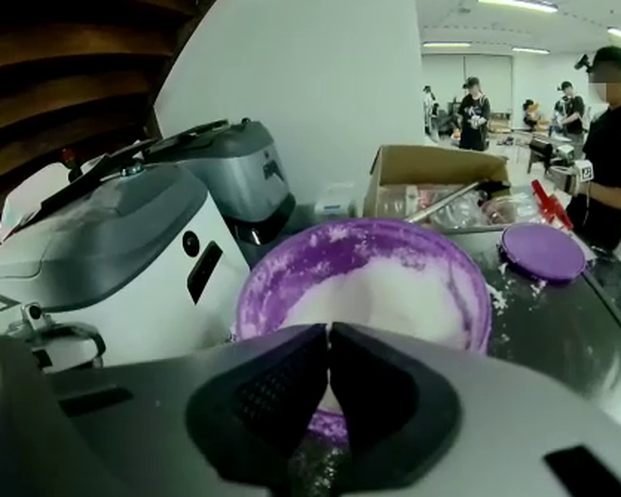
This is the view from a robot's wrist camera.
**Question:** Depth reading at the powder near x=375, y=298? I need it in mm. Return JSON.
**Answer:** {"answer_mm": 214}

**Question:** Estimate the camera's range to the spot at x=388, y=36. I need it in mm. Return JSON.
**Answer:** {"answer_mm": 774}

**Question:** How far does the spot at x=278, y=379 lie from the point of view of this shot? I need it in mm. Return JSON.
**Answer:** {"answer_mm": 78}

**Question:** Guess how far the spot at x=311, y=91 is from the lens. I need it in mm. Return JSON.
**Answer:** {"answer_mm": 1009}

**Question:** Need the closer of the spot at x=288, y=318 and the spot at x=369, y=112 to the camera. Return JSON.
**Answer:** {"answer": "spot at x=288, y=318"}

**Question:** Please tell me the depth of the spot at x=278, y=110 as seen from the camera. I need it in mm. Return JSON.
**Answer:** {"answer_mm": 1095}

**Question:** please estimate depth for the spot at x=303, y=85
I need it in mm. Return JSON.
**Answer:** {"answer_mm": 993}

**Question:** Distance from the spot at x=369, y=112 to the powder near x=375, y=298? I need it in mm. Return JSON.
**Answer:** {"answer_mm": 1166}

